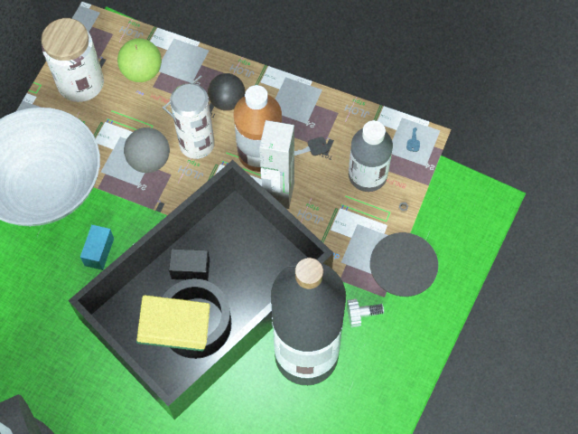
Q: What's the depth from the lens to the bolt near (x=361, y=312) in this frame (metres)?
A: 1.40
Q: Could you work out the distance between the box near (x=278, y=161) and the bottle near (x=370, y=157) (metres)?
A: 0.14
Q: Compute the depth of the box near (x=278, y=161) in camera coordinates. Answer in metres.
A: 1.36
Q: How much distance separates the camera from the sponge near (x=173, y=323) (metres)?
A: 1.33
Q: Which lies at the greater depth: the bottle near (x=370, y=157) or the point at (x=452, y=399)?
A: point at (x=452, y=399)
